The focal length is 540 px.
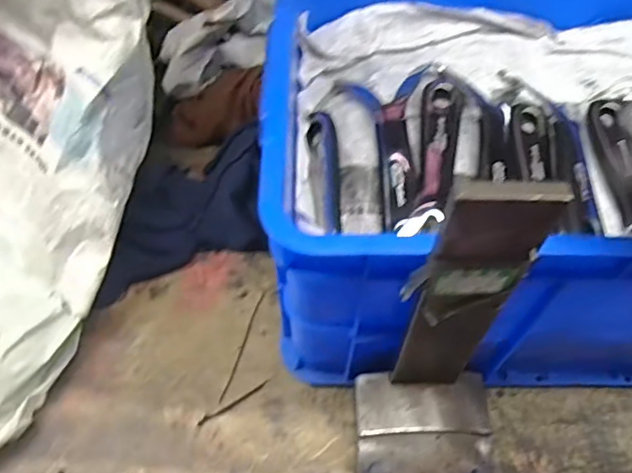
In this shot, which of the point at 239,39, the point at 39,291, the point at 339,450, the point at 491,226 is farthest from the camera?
the point at 239,39

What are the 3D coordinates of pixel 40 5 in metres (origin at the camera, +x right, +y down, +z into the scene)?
(-0.216, -0.180, 0.449)

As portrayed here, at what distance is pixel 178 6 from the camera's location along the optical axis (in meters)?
0.615

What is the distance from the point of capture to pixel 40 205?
1.479ft

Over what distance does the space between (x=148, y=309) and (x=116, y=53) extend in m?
0.214

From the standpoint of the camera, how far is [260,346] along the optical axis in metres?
0.469

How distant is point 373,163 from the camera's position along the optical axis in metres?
0.457

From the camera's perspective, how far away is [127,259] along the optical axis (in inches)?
19.23

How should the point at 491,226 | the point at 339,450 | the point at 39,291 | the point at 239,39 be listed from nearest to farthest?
the point at 491,226
the point at 339,450
the point at 39,291
the point at 239,39

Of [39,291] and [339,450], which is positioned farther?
[39,291]

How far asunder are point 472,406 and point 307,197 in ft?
0.667

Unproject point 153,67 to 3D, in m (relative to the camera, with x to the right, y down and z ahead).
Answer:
(-0.164, -0.169, 0.571)

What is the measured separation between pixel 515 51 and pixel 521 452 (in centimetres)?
38.1

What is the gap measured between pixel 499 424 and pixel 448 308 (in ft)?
0.613

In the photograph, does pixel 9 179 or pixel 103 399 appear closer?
pixel 103 399

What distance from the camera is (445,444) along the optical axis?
0.376 m

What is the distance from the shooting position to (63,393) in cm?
44.0

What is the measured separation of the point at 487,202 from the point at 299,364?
0.258 m

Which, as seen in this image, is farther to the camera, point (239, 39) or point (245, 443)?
point (239, 39)

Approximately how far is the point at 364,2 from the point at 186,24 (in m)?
0.188

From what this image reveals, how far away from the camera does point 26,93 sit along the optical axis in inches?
18.83

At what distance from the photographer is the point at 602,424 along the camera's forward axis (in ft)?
1.399

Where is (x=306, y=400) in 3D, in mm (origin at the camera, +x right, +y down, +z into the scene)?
(-7, 136, 438)
